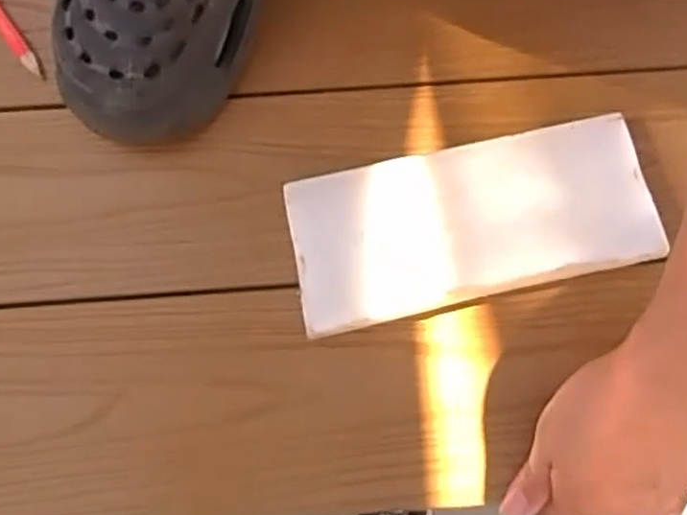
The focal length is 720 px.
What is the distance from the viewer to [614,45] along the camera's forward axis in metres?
0.505

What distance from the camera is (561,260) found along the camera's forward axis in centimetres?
43.5

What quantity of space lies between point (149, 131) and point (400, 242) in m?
0.179

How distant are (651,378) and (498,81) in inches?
9.89

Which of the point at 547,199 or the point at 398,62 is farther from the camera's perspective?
the point at 398,62

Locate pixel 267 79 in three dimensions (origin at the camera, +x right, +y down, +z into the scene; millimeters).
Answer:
(-51, -127, 524)

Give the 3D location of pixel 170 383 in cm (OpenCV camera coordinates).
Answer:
(-10.1, 7.5, 46.9)

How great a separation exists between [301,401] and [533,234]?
17.6 centimetres

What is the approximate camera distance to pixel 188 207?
512mm

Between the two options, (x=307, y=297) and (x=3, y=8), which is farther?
(x=3, y=8)

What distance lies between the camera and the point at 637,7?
1.658 ft

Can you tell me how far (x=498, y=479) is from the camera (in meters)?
0.428

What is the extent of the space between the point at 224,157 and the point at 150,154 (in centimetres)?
5.2

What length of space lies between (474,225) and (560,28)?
18.1cm

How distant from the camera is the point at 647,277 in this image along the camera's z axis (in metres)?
0.431

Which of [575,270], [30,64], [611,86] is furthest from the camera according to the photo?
[30,64]

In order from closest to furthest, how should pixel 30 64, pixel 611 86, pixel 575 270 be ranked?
pixel 575 270 < pixel 611 86 < pixel 30 64

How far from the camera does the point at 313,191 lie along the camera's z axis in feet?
1.583

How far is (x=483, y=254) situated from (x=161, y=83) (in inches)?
9.19

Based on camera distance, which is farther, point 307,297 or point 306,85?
point 306,85

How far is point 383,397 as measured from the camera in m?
0.450

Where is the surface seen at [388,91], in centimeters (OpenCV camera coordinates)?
(3.3, -11.8, 50.9)

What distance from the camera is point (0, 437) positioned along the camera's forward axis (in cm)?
48.4
